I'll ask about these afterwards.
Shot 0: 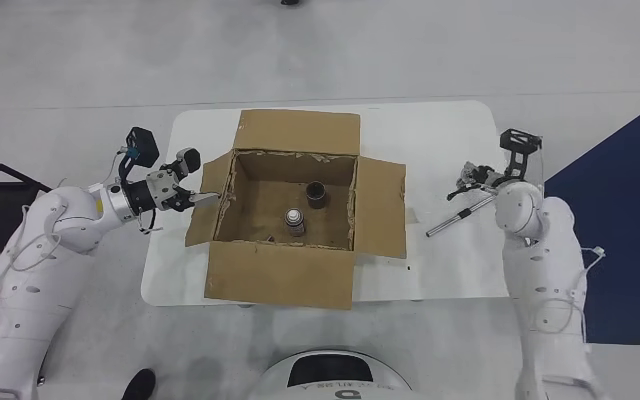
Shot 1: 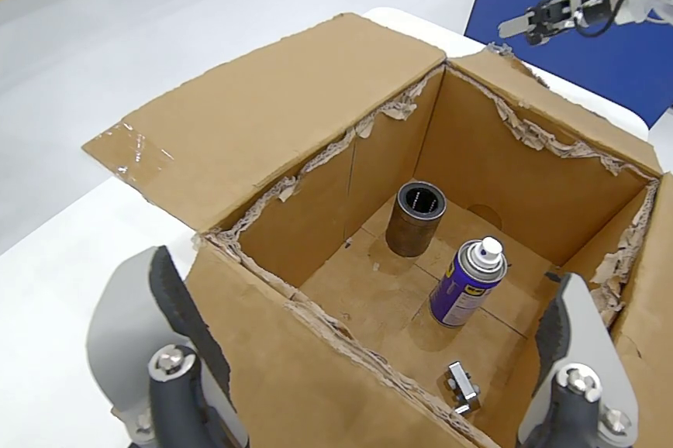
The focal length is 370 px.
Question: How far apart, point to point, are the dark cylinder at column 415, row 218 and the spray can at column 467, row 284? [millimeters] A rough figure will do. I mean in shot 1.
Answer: 85 mm

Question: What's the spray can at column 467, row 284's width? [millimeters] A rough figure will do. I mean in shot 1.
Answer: 40 mm

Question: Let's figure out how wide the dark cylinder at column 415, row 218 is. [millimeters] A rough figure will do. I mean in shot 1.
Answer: 49 mm

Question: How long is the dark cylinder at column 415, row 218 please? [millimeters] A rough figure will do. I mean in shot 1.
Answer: 83 mm

